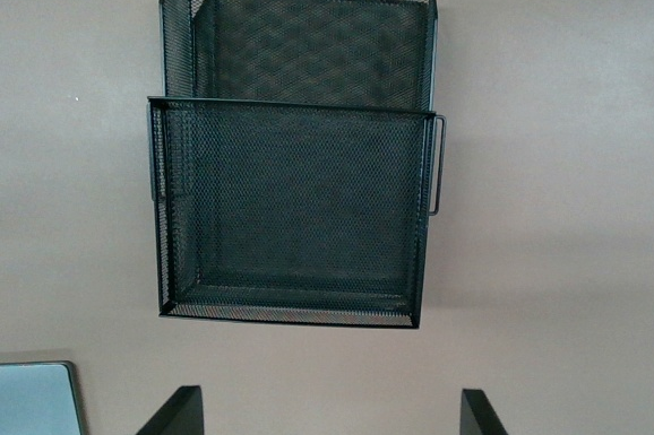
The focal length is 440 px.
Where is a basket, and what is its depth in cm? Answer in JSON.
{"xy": [295, 215], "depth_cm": 52.6}
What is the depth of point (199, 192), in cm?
47.8
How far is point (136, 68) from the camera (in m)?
0.507
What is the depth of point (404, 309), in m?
0.440
